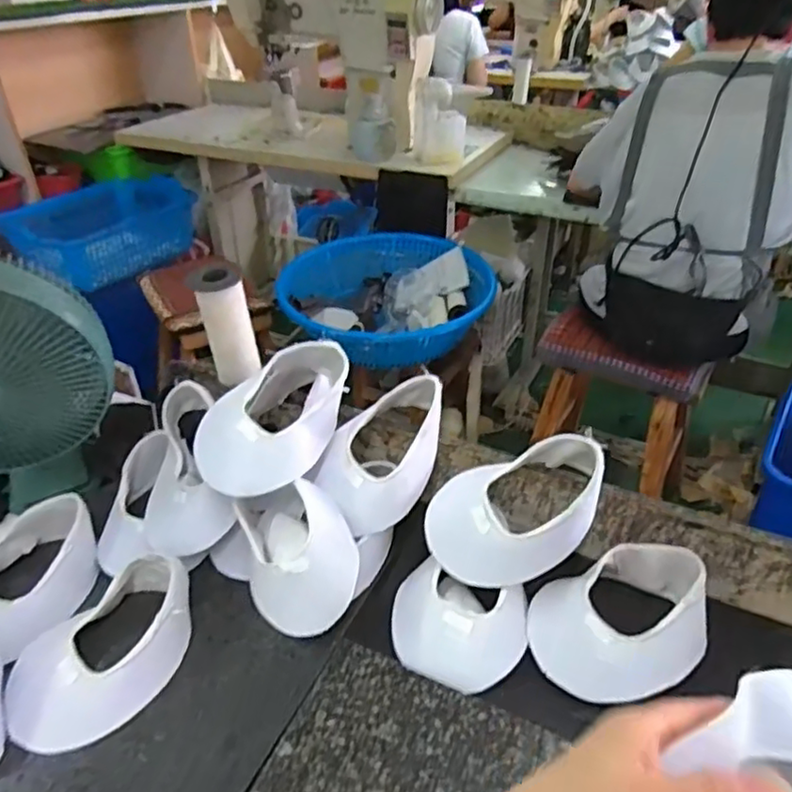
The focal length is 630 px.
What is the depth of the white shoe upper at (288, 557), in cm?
59.0
